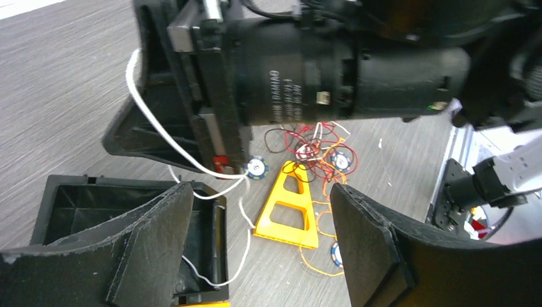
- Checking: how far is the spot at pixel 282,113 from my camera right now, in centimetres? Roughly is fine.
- around 14 centimetres
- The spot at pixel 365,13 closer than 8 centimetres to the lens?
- no
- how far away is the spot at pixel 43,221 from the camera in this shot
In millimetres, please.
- around 233 millimetres
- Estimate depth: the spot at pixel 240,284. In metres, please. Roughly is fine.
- around 0.35 metres
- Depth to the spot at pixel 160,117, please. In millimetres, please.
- around 157 millimetres
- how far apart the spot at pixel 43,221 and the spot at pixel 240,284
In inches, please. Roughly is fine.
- around 9 inches
